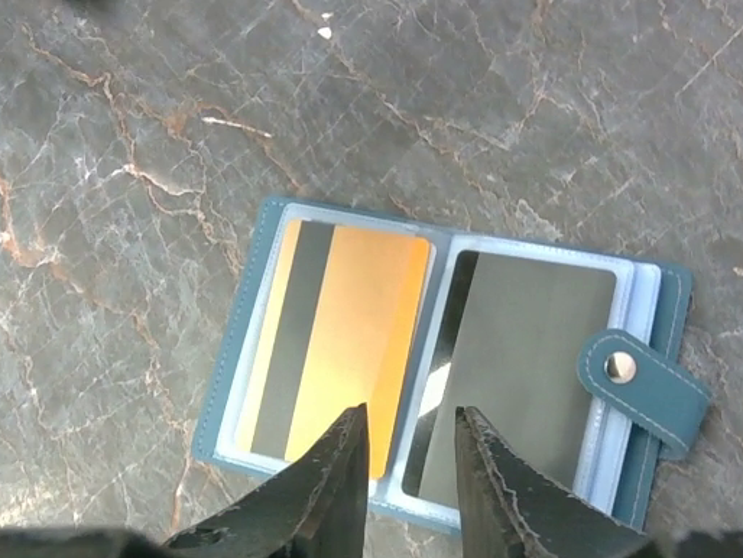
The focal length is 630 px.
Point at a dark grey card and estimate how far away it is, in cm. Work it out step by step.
Position in the image: (534, 304)
Edges: (432, 366), (590, 402)
Span in pixels = √((590 − 432)² + (402 − 366)²) = 162 px
True span ≈ 5.2 cm
Distance from the camera = focal length × true span ÷ span in pixels = 630 × 5.2 ÷ 162 = 20.2 cm
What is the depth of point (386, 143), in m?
0.241
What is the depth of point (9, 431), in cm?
25.4
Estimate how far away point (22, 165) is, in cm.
27.7
